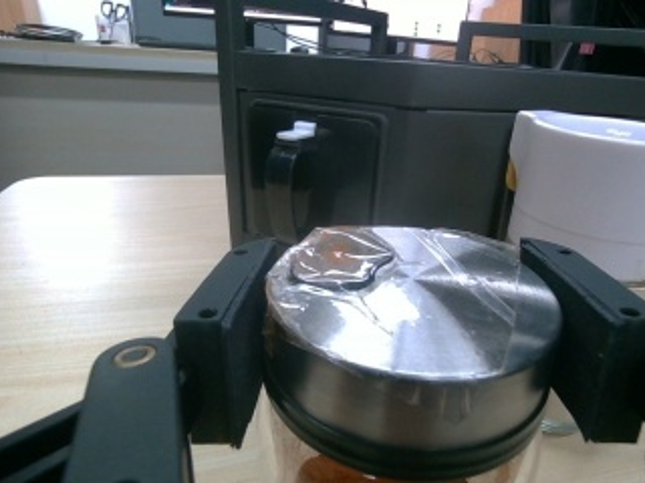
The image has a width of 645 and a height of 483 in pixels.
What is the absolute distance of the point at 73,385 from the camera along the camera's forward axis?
0.188 m

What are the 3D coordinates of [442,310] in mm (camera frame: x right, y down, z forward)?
(21, 12, 76)

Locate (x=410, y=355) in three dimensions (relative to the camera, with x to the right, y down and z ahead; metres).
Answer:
(0.013, 0.017, 0.066)

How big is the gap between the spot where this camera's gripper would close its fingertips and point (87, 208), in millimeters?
348

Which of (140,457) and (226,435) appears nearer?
(140,457)

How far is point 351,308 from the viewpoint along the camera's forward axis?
7.6 cm

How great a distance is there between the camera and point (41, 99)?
138.5 centimetres

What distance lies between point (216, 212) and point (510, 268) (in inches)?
12.78

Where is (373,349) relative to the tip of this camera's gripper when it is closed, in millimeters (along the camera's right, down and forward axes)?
(-11, 10, -45)

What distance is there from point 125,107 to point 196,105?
0.711ft

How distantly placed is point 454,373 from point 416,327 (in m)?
0.011

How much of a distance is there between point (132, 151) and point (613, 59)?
5.334ft

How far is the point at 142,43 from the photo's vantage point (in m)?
1.618

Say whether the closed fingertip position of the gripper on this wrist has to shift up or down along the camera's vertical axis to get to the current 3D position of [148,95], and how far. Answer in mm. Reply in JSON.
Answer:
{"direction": "up", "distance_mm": 477}

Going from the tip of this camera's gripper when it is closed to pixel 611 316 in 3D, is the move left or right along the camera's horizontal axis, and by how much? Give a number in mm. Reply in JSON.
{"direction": "right", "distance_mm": 28}

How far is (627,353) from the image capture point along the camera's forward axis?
0.066 metres

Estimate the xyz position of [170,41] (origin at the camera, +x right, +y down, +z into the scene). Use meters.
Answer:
(-0.562, -0.745, 1.657)

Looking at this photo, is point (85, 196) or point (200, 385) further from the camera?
point (85, 196)

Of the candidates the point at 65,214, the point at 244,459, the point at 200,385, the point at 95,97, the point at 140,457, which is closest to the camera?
the point at 140,457

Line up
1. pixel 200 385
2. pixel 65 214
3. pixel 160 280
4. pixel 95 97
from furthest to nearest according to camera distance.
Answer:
pixel 95 97
pixel 65 214
pixel 160 280
pixel 200 385

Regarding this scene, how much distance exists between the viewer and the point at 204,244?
1.057 ft

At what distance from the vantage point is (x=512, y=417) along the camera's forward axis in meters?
0.067

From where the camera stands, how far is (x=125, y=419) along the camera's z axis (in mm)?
56

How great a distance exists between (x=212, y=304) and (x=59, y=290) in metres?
0.225

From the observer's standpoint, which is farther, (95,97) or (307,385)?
(95,97)

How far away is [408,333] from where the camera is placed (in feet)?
0.231

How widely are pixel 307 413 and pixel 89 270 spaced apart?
0.251 meters
